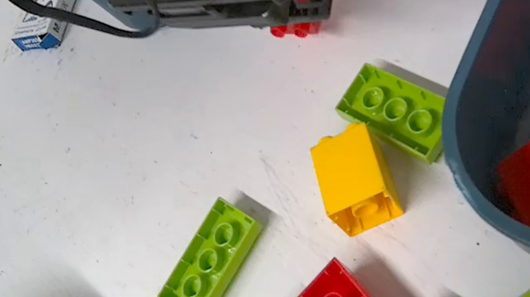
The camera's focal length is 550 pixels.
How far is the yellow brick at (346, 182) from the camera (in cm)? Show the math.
Physical size ≈ 3.3 cm
Opposite edges: (321, 193), (385, 167)
Size in the image = sqrt((385 - 321)^2 + (193 - 167)^2) = 69 px
Depth = focal length * physical size / size in the image = 550 * 3.3 / 69 = 26.3 cm
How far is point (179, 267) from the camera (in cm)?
31.8
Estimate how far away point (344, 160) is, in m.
0.275
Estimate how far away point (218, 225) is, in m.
0.317
